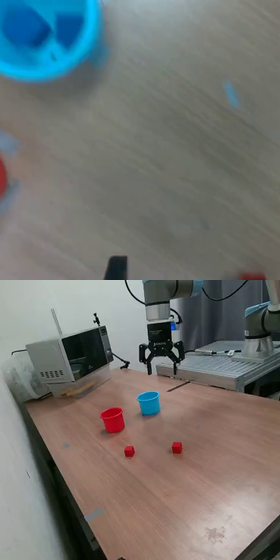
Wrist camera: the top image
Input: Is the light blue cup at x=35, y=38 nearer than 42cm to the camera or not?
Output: Yes.
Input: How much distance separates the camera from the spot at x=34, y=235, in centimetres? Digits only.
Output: 38.3
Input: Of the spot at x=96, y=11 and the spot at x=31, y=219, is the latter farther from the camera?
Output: Yes.
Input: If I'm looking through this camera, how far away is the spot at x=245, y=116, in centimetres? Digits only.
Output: 33.0
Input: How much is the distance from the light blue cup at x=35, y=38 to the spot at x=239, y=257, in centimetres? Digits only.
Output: 29.1
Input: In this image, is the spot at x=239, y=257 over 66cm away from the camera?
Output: No.
